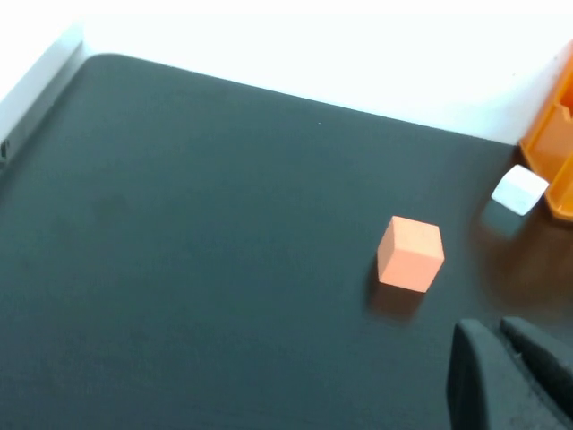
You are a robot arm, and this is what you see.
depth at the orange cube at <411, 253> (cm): 39
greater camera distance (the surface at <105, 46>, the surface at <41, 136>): surface at <105, 46>
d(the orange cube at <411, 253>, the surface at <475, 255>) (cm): 10
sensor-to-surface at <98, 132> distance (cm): 47
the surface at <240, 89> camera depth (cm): 59
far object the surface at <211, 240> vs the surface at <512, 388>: surface at <211, 240>
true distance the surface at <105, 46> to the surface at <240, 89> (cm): 15
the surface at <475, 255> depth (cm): 46
